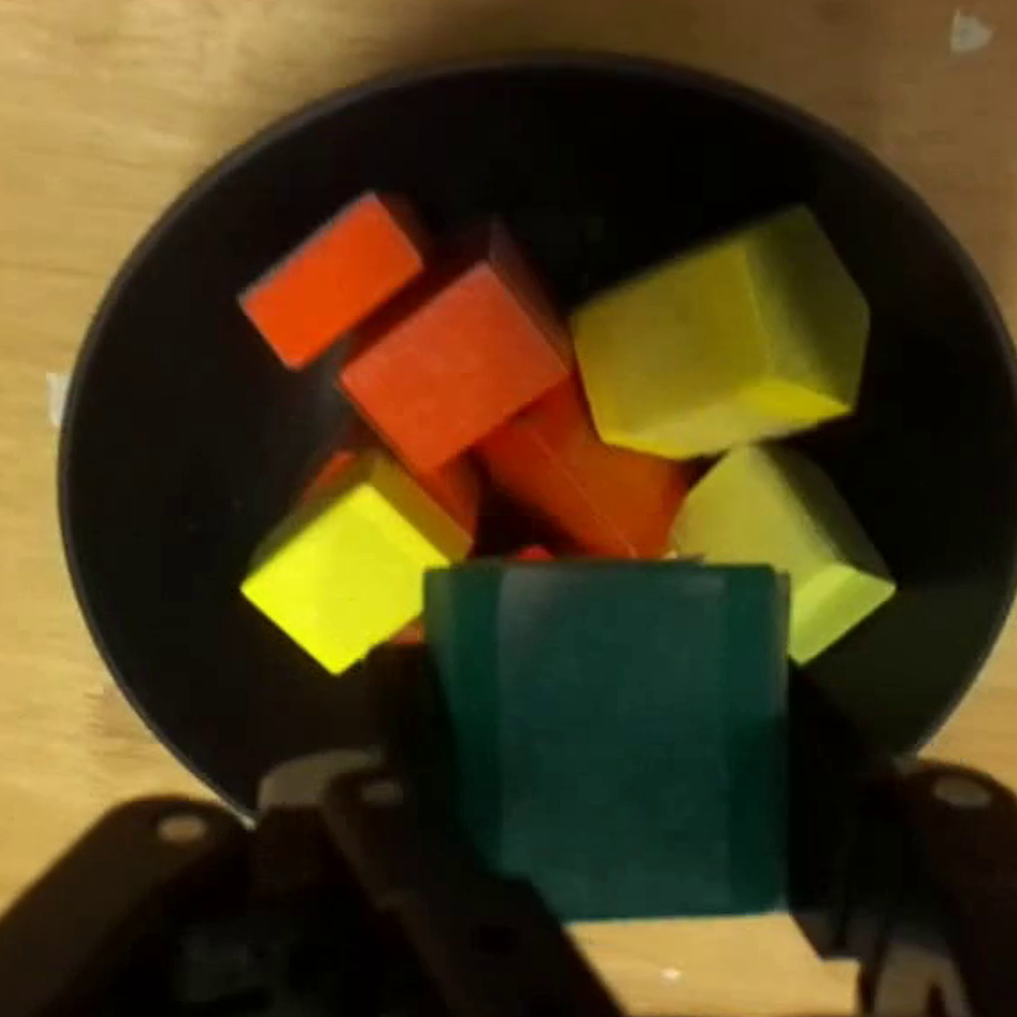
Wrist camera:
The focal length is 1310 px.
[request] Is the claim 'the yellow-green block seen at 760,514 is nearer the camera than the green block seen at 611,662' true?
[reply] No
[request] Would turning the camera left swing it away from or toward the yellow-green block seen at 760,514?
[reply] Away from
